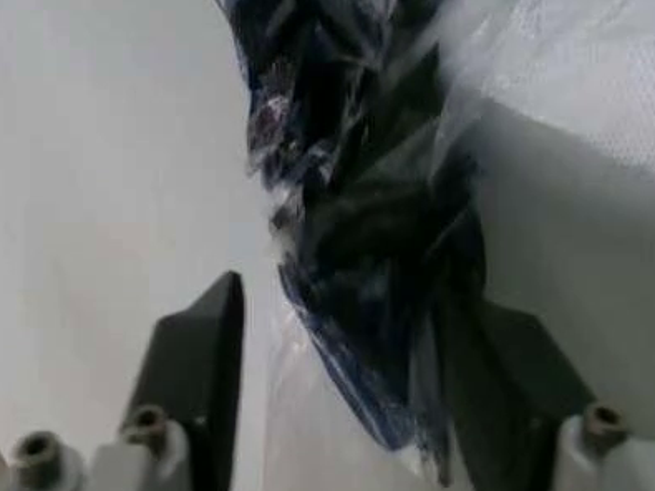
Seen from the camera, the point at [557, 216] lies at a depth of 112 mm.
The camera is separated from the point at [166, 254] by 265 mm.
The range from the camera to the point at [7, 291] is 442 mm.
